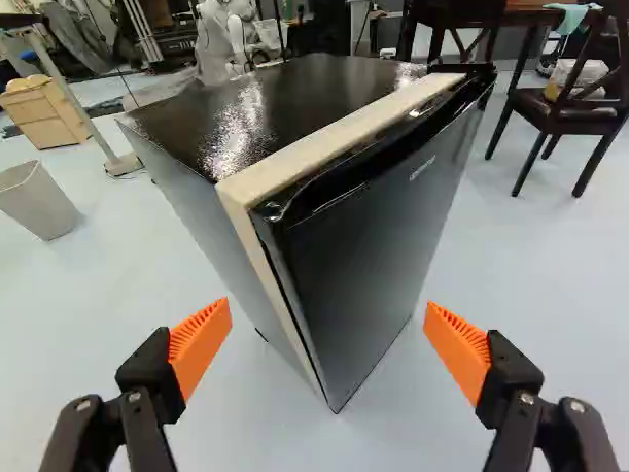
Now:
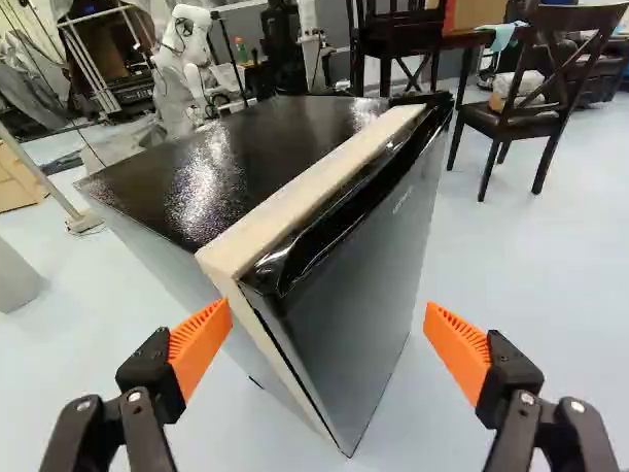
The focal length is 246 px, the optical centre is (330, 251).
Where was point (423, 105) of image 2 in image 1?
[462, 75]
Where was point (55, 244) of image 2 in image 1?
[93, 184]
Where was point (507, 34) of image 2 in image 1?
[577, 17]
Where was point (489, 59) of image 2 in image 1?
[554, 43]
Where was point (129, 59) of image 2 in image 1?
[175, 7]
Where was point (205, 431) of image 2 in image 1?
[210, 368]
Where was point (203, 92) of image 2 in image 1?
[244, 47]
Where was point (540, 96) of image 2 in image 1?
[601, 89]
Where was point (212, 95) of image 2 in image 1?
[253, 51]
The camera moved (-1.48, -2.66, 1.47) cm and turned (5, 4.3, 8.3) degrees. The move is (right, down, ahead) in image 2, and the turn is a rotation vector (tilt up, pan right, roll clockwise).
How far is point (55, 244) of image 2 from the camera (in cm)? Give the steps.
Same point in image 1: (93, 184)
Lens distortion: too large to triangulate
Depth ≈ 171.8 cm
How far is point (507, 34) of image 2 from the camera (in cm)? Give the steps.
Same point in image 1: (577, 17)
Lens distortion: too large to triangulate
Depth ≈ 170.4 cm
